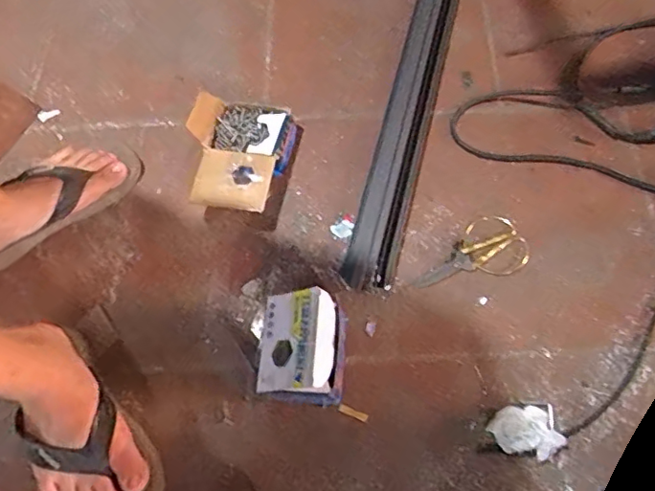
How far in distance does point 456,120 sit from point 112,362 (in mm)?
642

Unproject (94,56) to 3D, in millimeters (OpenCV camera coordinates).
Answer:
(-428, -350, 1043)

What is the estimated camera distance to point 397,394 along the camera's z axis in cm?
76.1

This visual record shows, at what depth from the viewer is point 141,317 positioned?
0.825 m

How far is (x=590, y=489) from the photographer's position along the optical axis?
0.700m

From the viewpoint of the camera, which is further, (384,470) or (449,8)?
(449,8)

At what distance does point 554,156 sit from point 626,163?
122 mm

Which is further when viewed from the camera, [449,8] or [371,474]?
[449,8]

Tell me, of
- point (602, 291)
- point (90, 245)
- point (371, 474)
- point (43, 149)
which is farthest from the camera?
point (43, 149)

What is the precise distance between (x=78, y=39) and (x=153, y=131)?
28.8 centimetres

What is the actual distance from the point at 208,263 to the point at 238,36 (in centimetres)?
47.0

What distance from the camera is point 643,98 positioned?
0.899 m

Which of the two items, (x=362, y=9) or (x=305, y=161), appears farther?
(x=362, y=9)

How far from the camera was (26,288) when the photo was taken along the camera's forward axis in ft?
2.810

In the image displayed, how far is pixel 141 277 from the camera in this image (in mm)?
850

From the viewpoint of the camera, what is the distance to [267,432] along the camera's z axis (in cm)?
75.4

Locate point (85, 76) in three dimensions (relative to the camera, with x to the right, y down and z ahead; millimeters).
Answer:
(-435, -308, 1027)

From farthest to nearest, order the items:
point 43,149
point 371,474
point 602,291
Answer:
point 43,149 > point 602,291 > point 371,474

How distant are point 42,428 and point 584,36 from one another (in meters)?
1.093

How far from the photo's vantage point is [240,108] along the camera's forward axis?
2.971 feet

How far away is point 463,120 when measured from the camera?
36.22 inches

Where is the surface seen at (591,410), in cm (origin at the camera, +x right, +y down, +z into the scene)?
(35.6, 22.2, 73.7)

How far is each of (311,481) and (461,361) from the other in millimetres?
248
